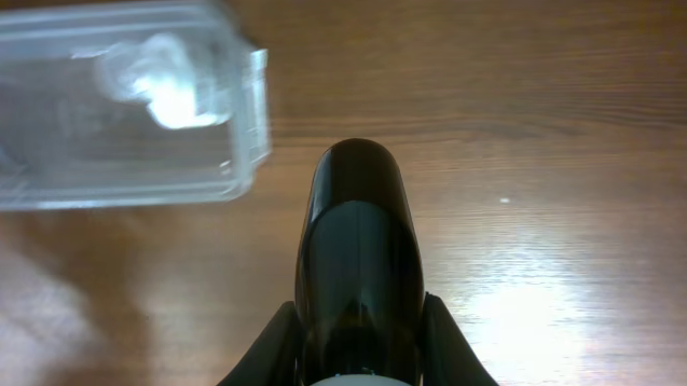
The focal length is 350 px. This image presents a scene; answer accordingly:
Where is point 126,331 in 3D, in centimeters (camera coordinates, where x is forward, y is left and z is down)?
(41.0, 25.7, 16.5)

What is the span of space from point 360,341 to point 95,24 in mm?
395

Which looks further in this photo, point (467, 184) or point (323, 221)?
point (467, 184)

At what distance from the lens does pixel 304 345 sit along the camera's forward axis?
6.8 centimetres

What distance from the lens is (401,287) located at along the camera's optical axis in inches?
3.14

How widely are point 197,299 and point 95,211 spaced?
145 millimetres

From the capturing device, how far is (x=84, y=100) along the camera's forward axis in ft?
1.127

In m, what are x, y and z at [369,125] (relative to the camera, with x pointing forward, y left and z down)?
(0.331, -0.024, -0.064)

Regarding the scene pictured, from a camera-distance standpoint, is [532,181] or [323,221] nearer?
[323,221]

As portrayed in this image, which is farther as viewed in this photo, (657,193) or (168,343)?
(168,343)

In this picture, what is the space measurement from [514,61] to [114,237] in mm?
442

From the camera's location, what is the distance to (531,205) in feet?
1.115

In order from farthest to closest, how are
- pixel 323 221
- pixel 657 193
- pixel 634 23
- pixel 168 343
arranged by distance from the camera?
pixel 168 343, pixel 657 193, pixel 634 23, pixel 323 221

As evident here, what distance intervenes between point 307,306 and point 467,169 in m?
0.288

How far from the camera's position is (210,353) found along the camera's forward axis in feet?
1.344

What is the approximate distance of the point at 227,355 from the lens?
0.409 m

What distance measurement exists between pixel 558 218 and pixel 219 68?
0.356 meters

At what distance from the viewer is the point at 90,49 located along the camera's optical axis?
1.083 ft

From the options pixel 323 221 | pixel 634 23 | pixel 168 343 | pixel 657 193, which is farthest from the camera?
pixel 168 343

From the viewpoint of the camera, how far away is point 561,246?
34.8 cm

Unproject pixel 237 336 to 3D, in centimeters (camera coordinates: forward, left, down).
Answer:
(40.1, 12.2, 16.6)

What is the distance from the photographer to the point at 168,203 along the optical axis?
36.5cm

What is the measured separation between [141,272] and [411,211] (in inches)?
11.99
